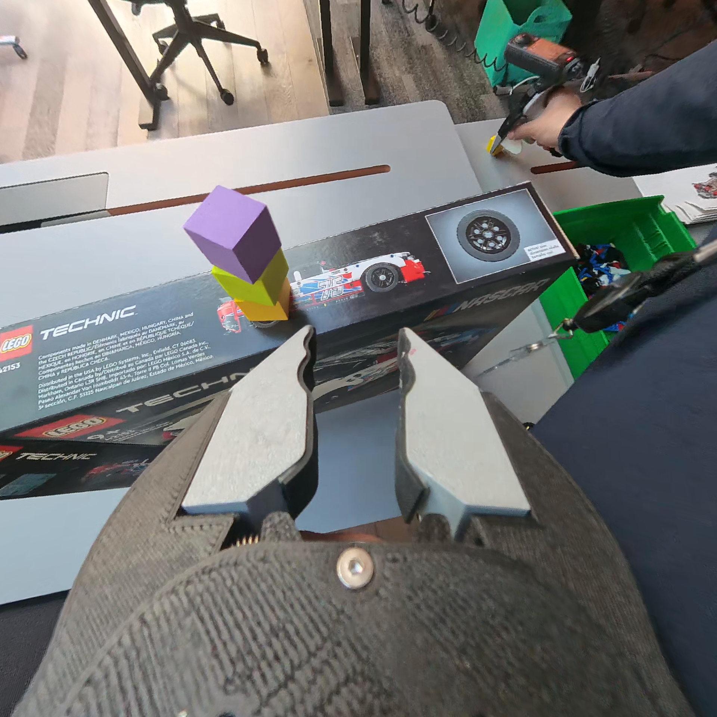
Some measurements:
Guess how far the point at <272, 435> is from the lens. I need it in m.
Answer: 0.078 metres
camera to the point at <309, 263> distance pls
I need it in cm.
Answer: 20.2 centimetres
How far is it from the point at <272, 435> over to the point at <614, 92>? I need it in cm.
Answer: 267.6 centimetres
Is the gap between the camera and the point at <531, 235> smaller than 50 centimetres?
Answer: yes
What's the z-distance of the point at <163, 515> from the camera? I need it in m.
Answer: 0.061 metres
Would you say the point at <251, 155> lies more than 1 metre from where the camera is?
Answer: no
